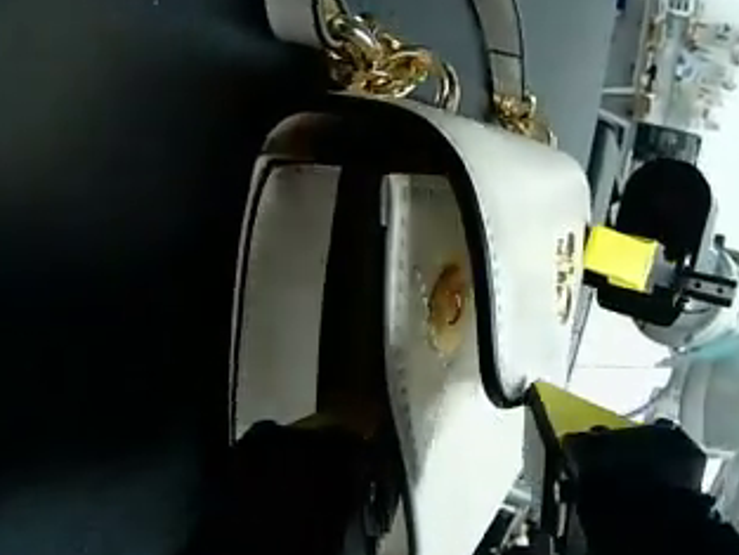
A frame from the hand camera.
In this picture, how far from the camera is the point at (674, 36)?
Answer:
I'd say 3950 millimeters.
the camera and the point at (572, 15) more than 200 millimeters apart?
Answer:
yep
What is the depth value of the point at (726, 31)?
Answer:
Roughly 3712 millimeters.
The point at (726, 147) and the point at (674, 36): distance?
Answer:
Just about 1299 millimeters.
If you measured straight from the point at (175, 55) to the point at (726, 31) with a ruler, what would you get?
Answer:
Straight line: 5697 millimeters.
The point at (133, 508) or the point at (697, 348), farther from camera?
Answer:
Farther: the point at (697, 348)
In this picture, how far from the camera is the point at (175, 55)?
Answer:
Roughly 81 millimeters.
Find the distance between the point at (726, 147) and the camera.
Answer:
The depth is 4041 millimeters.
